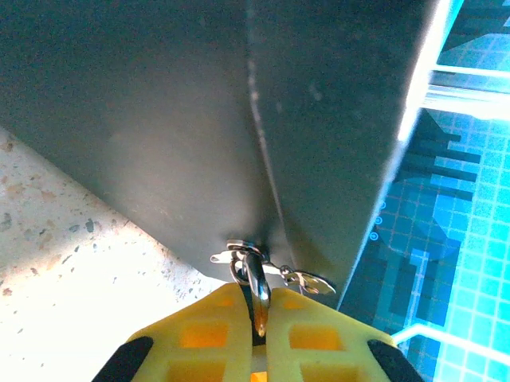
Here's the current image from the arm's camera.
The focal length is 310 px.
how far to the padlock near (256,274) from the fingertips roughly 1.6 cm
